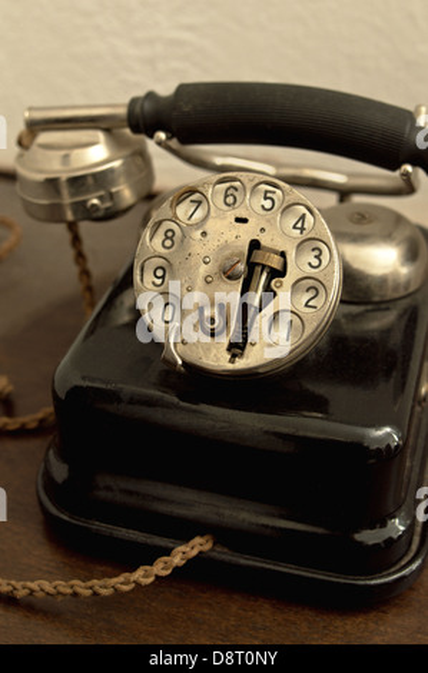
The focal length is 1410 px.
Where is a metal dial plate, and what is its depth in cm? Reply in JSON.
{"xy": [236, 275], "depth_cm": 49.9}
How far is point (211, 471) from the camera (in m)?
0.504
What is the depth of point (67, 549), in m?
0.530
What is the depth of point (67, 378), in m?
0.513
